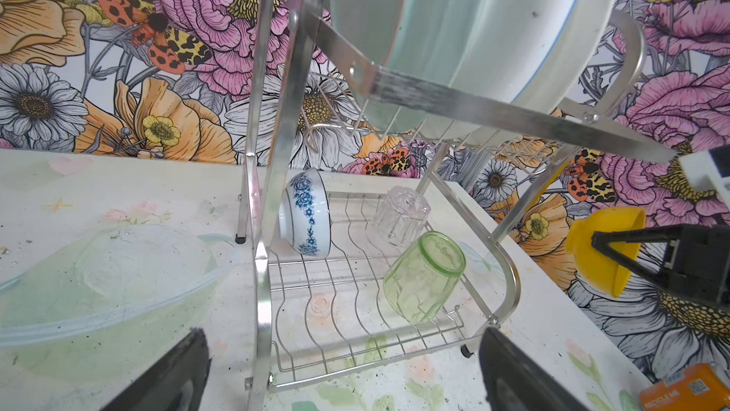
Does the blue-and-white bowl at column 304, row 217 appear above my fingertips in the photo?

Yes.

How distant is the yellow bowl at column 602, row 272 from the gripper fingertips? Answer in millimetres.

That's about 401 mm.

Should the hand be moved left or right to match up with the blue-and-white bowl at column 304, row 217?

My answer: left.

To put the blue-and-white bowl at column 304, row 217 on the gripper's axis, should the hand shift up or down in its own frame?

Shift down.

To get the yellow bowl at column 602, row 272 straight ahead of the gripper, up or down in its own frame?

It's down.

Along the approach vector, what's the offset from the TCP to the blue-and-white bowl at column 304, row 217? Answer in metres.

I'd say 0.224 m.

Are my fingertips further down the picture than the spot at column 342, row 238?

Yes.

